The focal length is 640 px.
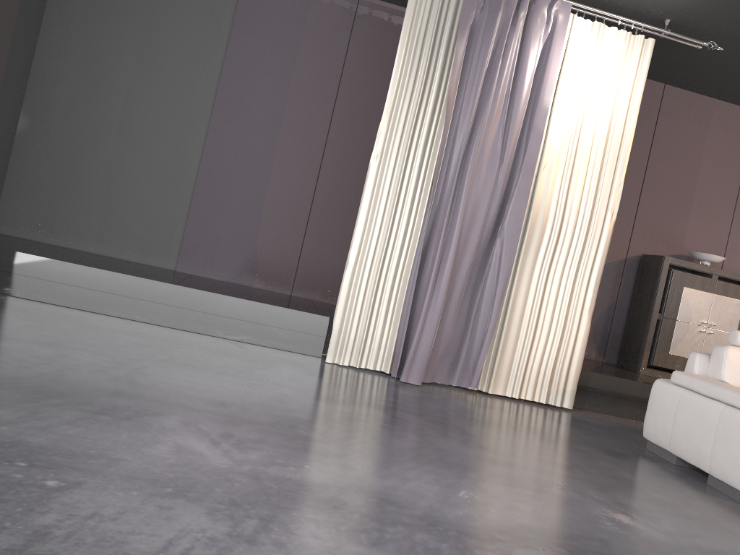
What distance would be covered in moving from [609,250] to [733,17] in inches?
89.0

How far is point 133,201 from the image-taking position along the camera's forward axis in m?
5.37

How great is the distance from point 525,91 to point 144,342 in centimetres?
302

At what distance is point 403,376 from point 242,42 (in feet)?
10.3

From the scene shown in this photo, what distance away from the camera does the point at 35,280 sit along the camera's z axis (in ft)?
14.1

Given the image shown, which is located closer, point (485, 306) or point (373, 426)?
point (373, 426)

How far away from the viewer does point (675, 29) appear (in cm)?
489

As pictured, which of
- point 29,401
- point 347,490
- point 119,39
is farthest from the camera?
point 119,39

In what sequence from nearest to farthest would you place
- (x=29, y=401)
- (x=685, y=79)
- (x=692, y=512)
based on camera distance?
(x=29, y=401)
(x=692, y=512)
(x=685, y=79)

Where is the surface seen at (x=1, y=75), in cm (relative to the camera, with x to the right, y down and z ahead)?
(-273, -126, 473)

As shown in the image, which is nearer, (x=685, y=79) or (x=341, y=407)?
(x=341, y=407)

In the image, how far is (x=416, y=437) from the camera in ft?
10.1

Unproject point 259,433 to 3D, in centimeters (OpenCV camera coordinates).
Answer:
(-45, 76, 259)

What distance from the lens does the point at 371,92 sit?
5.64 meters

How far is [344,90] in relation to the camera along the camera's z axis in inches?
220

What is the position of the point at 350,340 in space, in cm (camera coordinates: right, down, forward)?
(-14, 66, 448)

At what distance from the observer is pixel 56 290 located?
170 inches

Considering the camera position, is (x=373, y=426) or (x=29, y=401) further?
(x=373, y=426)

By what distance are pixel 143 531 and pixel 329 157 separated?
13.9ft

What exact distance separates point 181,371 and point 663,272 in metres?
4.31

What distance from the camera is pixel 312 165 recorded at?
219 inches

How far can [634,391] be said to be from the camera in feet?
16.4

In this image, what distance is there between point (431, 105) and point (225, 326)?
213 cm
